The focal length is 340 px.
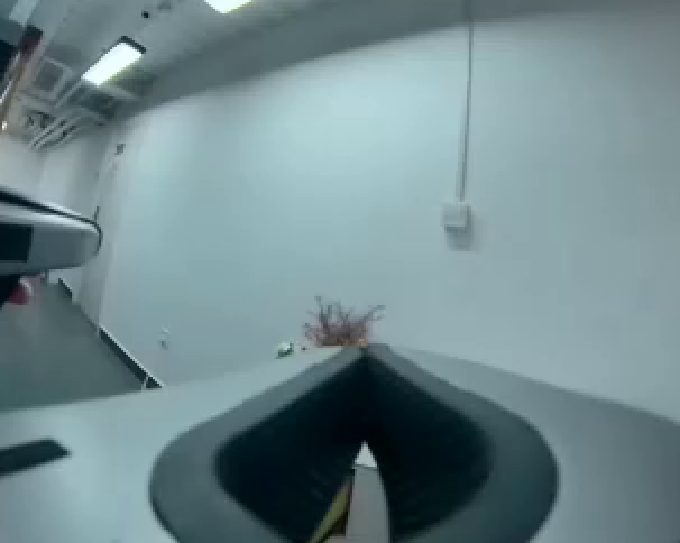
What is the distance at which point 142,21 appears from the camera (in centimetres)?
198.8

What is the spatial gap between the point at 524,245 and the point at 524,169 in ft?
0.855

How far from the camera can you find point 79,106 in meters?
3.294

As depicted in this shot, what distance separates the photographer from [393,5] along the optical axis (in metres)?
1.338

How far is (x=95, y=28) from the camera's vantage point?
210.0 cm

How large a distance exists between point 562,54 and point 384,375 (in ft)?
4.500

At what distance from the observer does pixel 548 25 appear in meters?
0.920

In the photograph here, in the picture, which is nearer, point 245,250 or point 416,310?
point 416,310

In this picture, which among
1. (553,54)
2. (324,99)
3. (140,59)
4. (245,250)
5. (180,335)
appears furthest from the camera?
(140,59)

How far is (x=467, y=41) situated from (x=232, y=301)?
1.701 m

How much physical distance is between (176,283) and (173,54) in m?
2.044

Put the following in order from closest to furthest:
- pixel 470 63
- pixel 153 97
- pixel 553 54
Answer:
pixel 553 54 < pixel 470 63 < pixel 153 97

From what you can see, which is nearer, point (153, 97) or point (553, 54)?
point (553, 54)

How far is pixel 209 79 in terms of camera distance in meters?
2.270

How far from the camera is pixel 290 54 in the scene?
1.746 m

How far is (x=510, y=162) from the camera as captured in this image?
103.2 centimetres

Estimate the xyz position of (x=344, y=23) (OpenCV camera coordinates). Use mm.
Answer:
(4, -1340, 1522)

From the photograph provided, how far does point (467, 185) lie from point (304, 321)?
0.888 meters

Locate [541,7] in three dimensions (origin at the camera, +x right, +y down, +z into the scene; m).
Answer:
(0.808, -1.004, 0.929)

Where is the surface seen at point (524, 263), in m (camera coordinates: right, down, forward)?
(0.585, -0.004, 1.008)

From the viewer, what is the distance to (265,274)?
1.670 meters

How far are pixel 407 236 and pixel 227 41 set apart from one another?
7.213ft

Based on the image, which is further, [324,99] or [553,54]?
[324,99]
